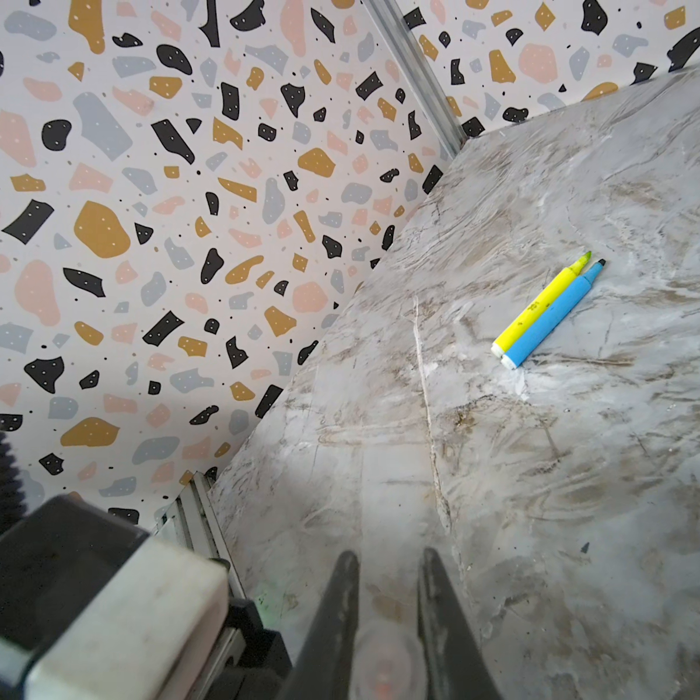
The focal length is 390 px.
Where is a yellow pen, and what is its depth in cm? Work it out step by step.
Position in the image: (569, 273)
Edge pixels: (493, 353), (590, 252)
Apparent size = √((590 - 493)² + (353 - 252)²) = 140 px
True size ≈ 12.5 cm
Distance from the camera = focal length · true size / apparent size = 390 · 12.5 / 140 = 34.8 cm
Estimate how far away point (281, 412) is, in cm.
55.9
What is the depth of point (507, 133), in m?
0.635
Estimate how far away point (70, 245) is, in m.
0.497
